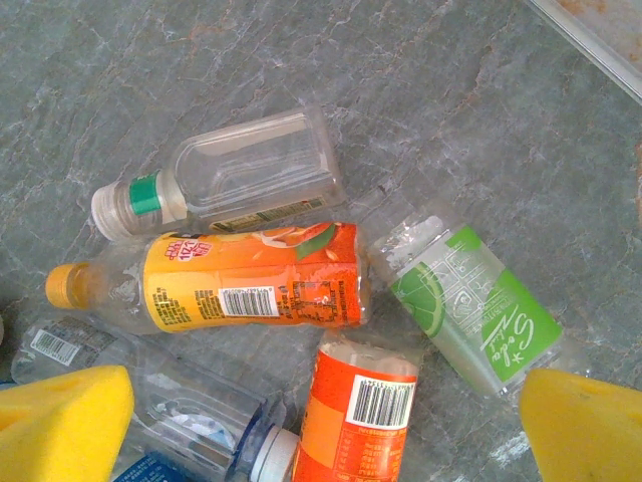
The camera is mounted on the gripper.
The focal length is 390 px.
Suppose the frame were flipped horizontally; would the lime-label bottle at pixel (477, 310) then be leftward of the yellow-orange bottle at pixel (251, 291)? yes
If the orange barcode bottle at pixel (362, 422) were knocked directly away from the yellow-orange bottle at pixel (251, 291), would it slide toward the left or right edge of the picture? right
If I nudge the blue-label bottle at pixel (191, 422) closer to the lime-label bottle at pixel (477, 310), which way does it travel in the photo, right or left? right
